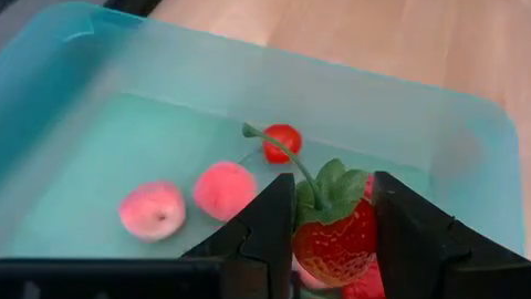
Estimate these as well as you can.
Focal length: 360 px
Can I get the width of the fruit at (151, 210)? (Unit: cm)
3.2
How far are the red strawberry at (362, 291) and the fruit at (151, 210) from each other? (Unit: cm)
11.4
